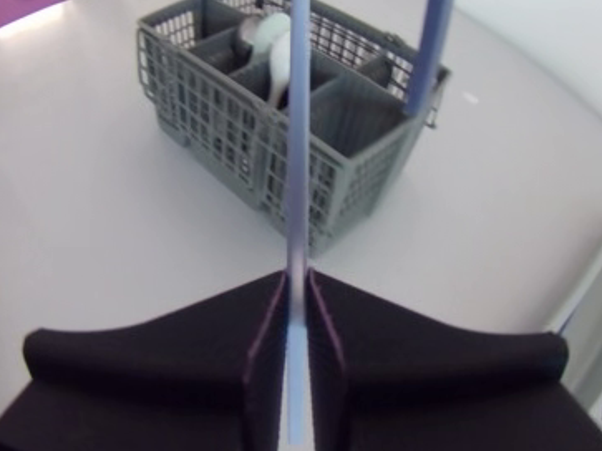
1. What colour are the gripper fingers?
Black
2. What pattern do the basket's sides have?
An open grid pattern
3. I'm wondering how far the point at (252, 88) is from the basket at (221, 120). (in meters) Number only.
0.03
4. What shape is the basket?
It is a rectangular box with an open top.
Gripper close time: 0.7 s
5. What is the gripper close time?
0.7 s
6. How far is the point at (561, 70) from me, looking through this camera? (in meters) Number only.
0.53
7. How much distance separates the camera from the basket at (221, 120)? (in meters) Number only.
0.26
